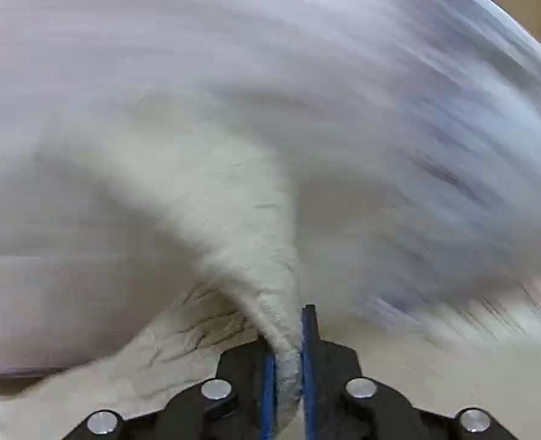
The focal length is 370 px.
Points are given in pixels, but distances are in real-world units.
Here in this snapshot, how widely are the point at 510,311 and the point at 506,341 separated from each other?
7.5 cm

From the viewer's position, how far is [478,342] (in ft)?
1.28

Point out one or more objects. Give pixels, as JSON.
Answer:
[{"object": "beige ribbed knit garment", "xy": [242, 219]}]

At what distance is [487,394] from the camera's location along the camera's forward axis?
1.044 ft

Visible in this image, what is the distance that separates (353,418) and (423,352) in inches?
13.55

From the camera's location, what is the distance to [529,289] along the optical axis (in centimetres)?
51.0

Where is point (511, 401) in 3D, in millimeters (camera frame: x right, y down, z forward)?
(269, 202, 310)

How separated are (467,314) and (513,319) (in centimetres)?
9.4

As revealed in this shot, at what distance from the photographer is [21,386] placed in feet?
0.78

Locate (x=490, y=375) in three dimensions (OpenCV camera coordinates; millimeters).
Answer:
(253, 180, 343)

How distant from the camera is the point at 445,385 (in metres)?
0.33

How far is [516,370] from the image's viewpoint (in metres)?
0.35

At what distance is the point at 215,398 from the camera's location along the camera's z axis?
0.07 m

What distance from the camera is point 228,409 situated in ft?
0.24
